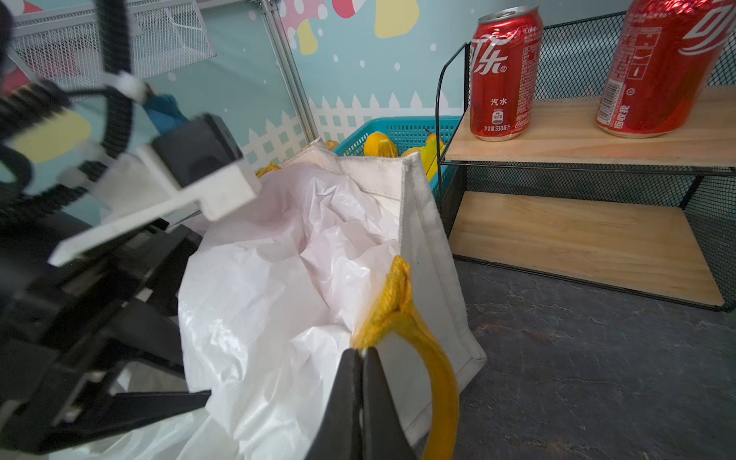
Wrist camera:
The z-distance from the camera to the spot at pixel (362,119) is 707 mm.
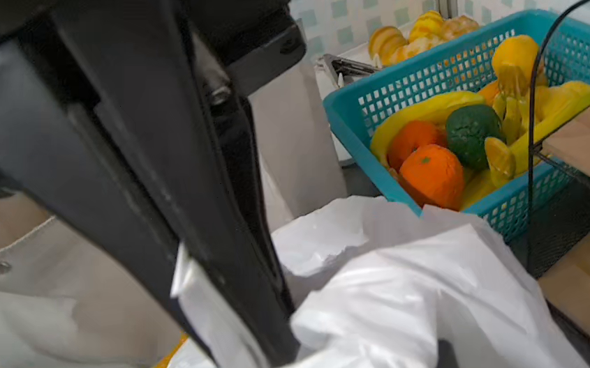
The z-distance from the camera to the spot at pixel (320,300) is 101 mm.
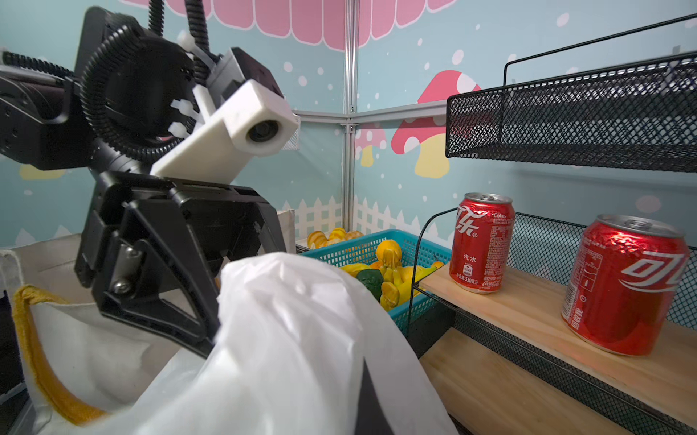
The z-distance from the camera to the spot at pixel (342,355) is 64 mm.
